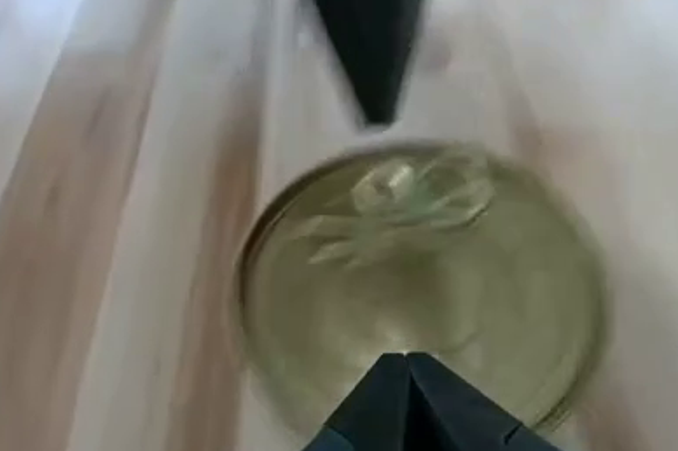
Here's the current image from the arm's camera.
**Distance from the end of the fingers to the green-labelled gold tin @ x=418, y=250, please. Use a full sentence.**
Right now, the green-labelled gold tin @ x=418, y=250 is 4.1 cm from the gripper tips.

